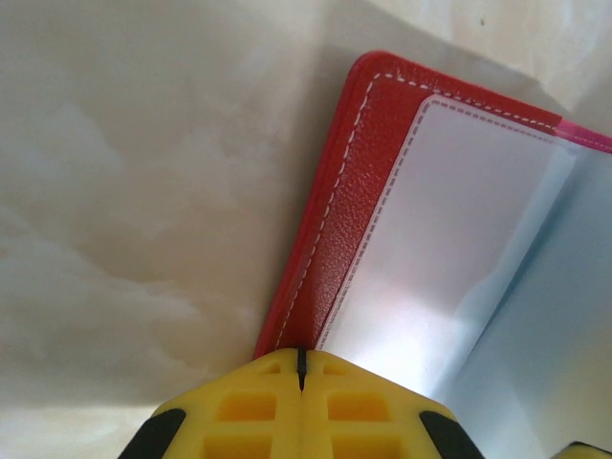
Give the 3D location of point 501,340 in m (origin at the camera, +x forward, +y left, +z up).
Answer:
(0.134, -0.073, -0.039)

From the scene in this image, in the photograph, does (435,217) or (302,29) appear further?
(435,217)

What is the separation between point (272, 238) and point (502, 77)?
64 mm

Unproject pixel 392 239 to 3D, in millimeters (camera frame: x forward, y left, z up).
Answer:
(88, -22, -2)

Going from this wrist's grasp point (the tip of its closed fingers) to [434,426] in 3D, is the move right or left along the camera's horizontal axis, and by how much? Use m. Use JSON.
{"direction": "right", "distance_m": 0.020}

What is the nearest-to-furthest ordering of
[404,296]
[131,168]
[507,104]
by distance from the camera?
1. [131,168]
2. [507,104]
3. [404,296]

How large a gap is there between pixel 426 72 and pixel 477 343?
101 millimetres

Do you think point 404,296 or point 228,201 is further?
point 404,296

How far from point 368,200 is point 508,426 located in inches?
4.62

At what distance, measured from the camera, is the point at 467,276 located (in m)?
0.109

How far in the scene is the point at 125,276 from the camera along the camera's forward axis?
6.8 centimetres

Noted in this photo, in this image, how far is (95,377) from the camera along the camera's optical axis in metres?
0.075

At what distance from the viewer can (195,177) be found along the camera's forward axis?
0.214 feet

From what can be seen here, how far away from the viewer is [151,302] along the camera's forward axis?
0.239 feet

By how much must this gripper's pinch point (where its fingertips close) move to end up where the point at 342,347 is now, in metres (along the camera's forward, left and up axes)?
(0.006, -0.011, 0.004)

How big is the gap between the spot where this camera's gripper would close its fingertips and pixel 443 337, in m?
0.052

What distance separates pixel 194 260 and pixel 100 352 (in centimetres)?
2.6

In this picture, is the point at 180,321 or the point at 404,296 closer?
the point at 180,321

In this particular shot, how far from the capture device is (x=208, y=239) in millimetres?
72

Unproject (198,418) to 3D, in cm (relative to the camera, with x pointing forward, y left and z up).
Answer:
(6.1, 1.7, -3.0)

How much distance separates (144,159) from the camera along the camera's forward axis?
0.198ft

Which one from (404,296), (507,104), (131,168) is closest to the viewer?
(131,168)

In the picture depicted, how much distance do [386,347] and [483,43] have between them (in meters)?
0.080

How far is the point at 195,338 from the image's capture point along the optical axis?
81 millimetres

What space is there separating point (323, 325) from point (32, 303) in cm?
5.9

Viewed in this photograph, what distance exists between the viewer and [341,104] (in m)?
0.068

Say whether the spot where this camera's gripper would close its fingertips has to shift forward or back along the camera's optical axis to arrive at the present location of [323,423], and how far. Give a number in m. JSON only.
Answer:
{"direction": "back", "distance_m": 0.034}
